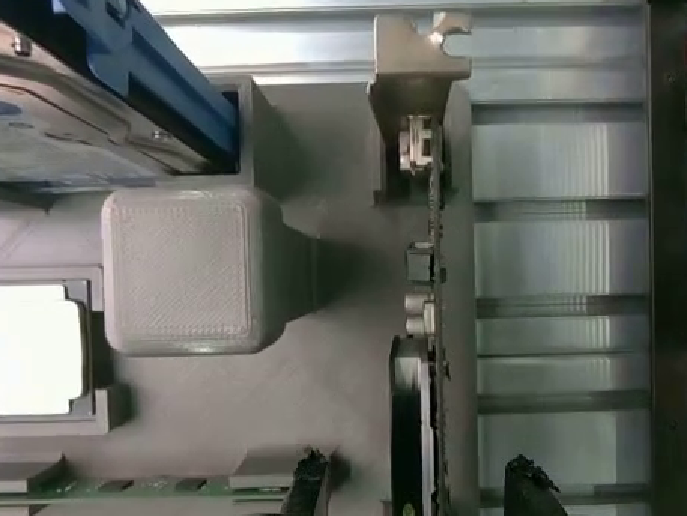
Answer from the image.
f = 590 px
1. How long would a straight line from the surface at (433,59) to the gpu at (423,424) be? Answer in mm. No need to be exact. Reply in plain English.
Somewhere around 94 millimetres.
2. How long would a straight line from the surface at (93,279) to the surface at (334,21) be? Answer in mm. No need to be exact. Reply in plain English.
Somewhere around 140 millimetres.
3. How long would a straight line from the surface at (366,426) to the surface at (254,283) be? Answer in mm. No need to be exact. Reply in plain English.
Somewhere around 154 millimetres.
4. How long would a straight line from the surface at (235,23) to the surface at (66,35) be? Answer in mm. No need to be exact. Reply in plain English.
Somewhere around 157 millimetres.
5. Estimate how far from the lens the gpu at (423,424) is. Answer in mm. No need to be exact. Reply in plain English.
That's 159 millimetres.
